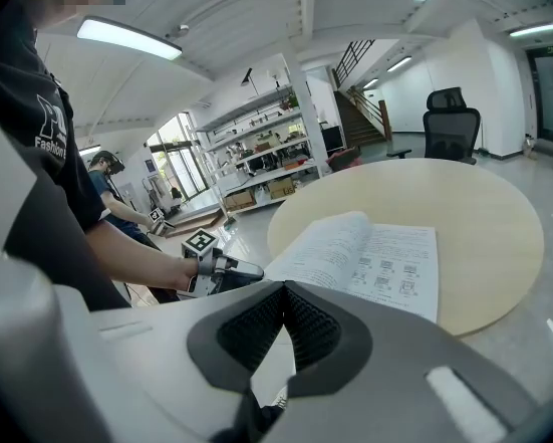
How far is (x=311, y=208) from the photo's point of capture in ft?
1.943

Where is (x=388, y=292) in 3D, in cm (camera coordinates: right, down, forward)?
(18.2, 12.2, 20.2)

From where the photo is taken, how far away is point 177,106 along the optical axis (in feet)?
8.111

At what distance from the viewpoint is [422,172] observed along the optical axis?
0.488 m

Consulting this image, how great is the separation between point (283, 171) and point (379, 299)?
2517 millimetres

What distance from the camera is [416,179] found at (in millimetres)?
462

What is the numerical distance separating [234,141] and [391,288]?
2900 mm

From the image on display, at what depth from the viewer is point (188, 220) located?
3732mm

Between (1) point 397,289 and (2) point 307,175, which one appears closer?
(1) point 397,289

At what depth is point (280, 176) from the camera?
95.87 inches

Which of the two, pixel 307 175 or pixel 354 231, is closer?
pixel 354 231

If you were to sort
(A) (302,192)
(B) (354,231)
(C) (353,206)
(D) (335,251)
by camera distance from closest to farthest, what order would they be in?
1. (D) (335,251)
2. (B) (354,231)
3. (C) (353,206)
4. (A) (302,192)

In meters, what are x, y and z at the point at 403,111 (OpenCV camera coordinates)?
(4.305, -3.714, 3.356)

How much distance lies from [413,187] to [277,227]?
537 millimetres

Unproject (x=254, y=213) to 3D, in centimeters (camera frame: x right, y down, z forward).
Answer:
(-41.9, -15.0, 285.9)

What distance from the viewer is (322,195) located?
0.669 metres

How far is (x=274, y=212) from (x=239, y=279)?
7.452 feet

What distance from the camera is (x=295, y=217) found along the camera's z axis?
577 millimetres

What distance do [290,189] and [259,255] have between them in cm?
132.1

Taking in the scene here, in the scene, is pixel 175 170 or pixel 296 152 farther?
pixel 175 170

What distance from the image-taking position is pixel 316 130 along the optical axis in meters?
2.222

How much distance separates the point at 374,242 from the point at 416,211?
0.591 feet

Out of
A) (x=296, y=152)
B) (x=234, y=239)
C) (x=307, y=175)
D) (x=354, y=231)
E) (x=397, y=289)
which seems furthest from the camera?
(x=296, y=152)
